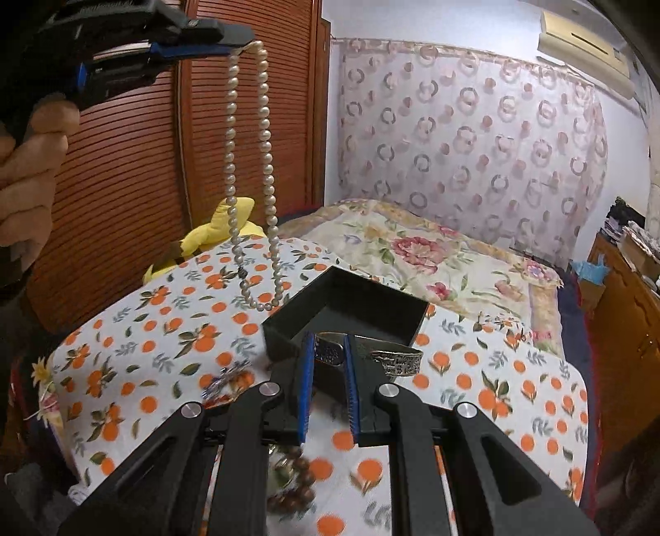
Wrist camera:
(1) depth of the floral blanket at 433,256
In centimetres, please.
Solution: 105.7 cm from the camera.
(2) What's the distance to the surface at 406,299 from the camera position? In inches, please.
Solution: I'd say 10.8 in.
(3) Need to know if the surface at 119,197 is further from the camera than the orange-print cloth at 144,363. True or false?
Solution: True
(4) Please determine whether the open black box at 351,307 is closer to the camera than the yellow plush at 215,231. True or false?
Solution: True
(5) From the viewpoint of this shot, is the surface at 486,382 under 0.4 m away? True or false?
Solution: True
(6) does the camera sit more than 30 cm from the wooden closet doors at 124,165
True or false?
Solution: True
